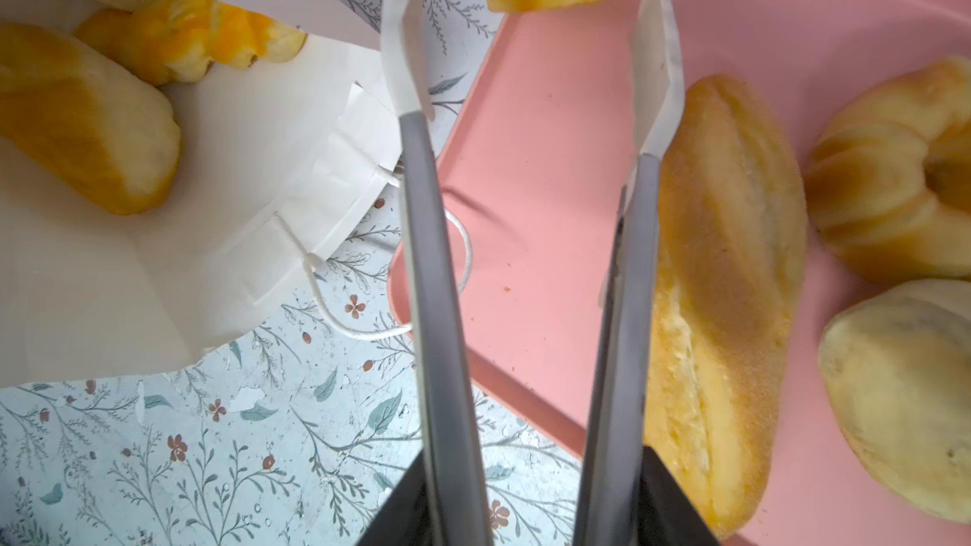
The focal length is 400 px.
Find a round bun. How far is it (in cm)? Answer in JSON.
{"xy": [959, 172], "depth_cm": 15.8}
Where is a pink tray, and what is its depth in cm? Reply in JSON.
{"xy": [812, 15], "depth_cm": 20.0}
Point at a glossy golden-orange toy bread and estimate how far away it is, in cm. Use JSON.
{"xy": [732, 208], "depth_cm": 16.2}
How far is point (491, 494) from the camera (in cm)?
23.6
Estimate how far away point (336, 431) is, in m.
0.262
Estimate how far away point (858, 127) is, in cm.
16.1
